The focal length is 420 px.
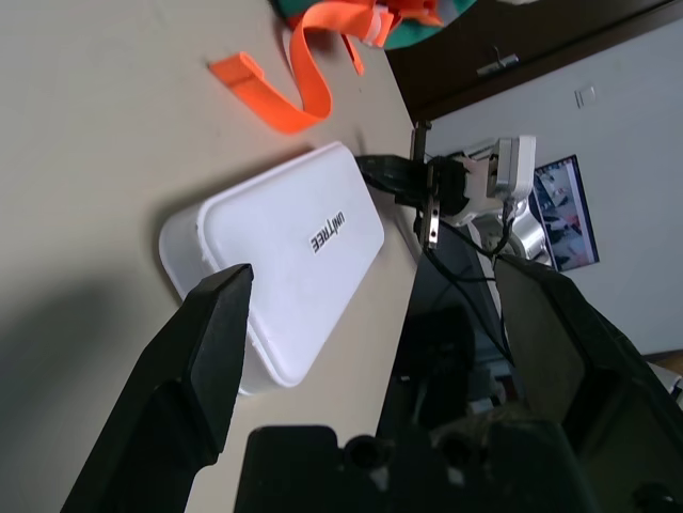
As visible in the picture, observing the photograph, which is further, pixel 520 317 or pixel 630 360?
pixel 520 317

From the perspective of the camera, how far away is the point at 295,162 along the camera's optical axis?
245 millimetres

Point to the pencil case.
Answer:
[287, 258]

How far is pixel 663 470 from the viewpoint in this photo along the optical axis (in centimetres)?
6.3

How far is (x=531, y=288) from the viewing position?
99 mm

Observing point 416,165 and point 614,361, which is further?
point 416,165

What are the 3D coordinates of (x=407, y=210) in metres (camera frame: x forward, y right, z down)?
(0.540, 0.081, -0.064)

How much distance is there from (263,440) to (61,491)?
88 millimetres

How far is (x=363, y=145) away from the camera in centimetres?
44.5

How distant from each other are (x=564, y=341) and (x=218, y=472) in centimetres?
13.8

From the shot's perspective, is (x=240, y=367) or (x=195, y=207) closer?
(x=240, y=367)

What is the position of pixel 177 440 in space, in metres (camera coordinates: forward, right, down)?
(0.081, -0.032, 0.035)

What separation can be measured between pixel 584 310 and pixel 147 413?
86mm

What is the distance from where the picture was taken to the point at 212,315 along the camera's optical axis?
0.304 ft

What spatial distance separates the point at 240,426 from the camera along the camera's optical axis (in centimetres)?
17.9

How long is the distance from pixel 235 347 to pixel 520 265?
0.076m

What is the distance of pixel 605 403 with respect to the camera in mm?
73

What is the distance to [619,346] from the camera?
7.7 cm
